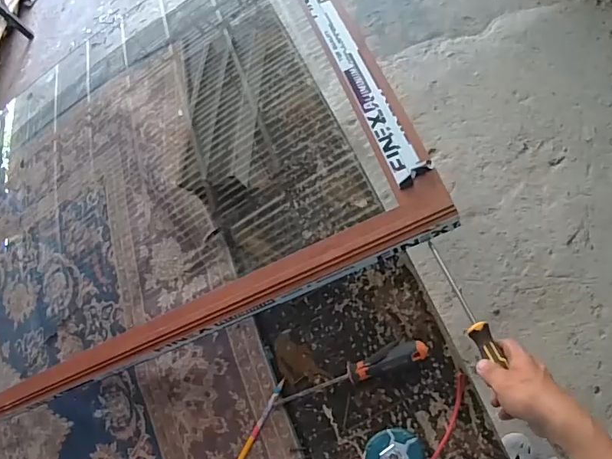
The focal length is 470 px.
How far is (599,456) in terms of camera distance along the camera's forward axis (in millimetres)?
333

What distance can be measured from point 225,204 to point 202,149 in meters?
0.11

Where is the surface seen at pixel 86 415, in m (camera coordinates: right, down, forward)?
(-0.391, 0.318, 0.720)

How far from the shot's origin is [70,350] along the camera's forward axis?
0.77 meters

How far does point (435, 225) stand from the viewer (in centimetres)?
57.6

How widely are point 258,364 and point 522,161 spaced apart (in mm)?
1123

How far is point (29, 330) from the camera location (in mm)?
828

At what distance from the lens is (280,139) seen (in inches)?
30.02

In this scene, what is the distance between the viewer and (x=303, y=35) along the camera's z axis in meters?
0.82

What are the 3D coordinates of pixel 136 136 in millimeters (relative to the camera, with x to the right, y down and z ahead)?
(-330, -181, 868)

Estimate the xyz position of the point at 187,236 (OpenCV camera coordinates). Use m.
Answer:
(-0.194, 0.010, 0.756)

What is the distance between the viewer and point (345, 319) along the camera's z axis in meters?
0.64

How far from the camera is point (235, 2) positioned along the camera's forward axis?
916 mm

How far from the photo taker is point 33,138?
1050mm
